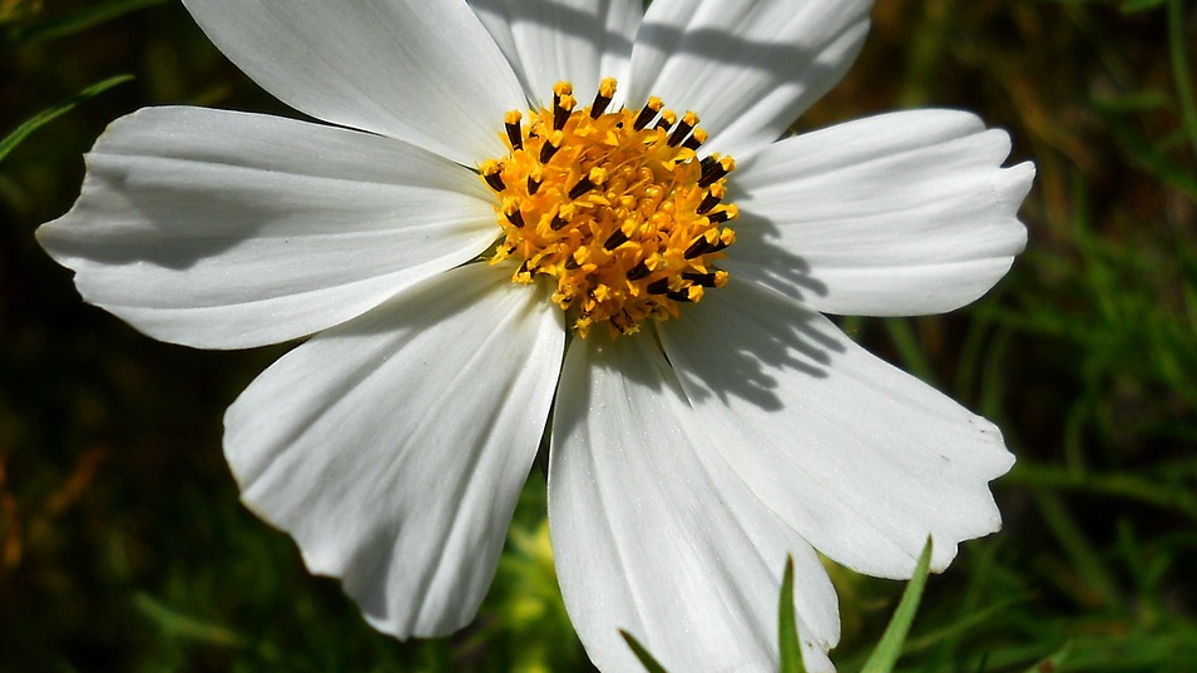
How long is the white petal located at (260,222) at its longest point? Roughly 31 mm.
What's the minimum gripper opening that fits around the flower disc florets? Probably around 17 mm.
Find the distance between the green sepal located at (891,643) and the camera. Roughly 112 mm.
